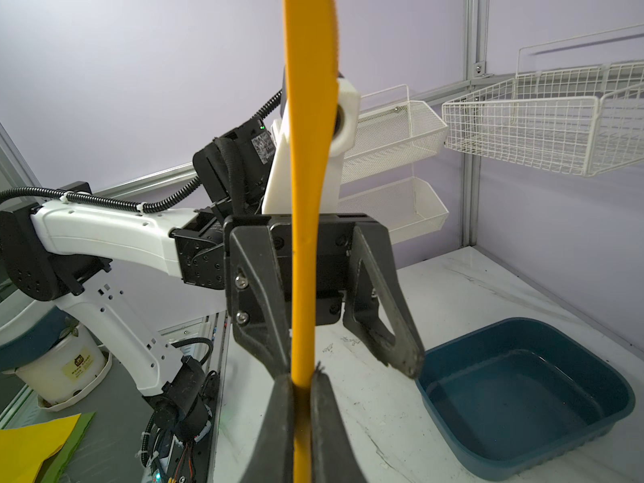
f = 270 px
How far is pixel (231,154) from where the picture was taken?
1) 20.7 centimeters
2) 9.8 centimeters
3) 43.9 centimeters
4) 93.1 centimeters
1
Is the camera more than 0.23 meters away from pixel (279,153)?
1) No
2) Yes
1
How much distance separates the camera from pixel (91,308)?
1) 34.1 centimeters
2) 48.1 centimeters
1
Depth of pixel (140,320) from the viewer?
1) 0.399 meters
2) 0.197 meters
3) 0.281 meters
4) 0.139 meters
1
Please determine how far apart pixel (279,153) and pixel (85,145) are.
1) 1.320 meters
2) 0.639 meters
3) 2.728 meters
2
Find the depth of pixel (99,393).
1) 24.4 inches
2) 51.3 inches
1
